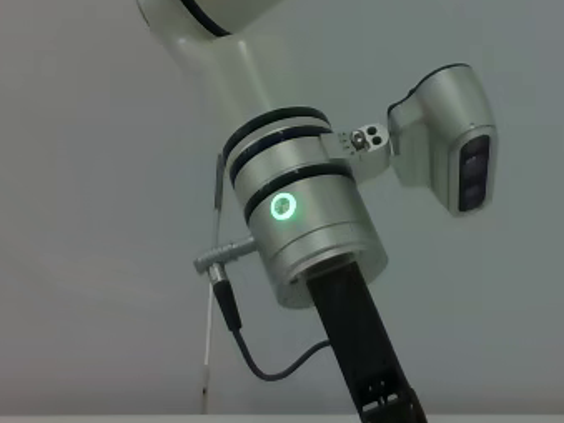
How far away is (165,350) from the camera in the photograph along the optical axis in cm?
81.8

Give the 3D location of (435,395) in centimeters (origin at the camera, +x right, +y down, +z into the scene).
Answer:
(13.4, 16.2, 87.6)

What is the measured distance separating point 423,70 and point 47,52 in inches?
11.59

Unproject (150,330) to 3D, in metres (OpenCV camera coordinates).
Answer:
(-0.103, 0.094, 0.813)

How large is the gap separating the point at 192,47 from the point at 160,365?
0.374m

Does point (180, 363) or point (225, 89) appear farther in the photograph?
point (180, 363)

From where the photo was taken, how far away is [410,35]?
82.1cm

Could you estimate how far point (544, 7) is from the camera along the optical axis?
2.759 ft

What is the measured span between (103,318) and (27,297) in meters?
0.058

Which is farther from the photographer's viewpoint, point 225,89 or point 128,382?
point 128,382

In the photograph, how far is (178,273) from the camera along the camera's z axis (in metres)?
0.811

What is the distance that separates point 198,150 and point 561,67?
32.0 centimetres

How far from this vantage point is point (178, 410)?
2.715ft

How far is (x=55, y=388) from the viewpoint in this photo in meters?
0.805

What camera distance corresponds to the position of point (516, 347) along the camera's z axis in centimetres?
88.6

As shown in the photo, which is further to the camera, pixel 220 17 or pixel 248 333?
pixel 248 333

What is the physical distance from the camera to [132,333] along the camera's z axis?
2.660 feet

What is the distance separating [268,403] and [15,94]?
316mm

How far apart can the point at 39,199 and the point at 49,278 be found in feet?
0.202

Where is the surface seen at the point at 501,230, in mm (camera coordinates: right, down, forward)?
(192, 17, 866)

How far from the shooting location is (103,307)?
2.634ft
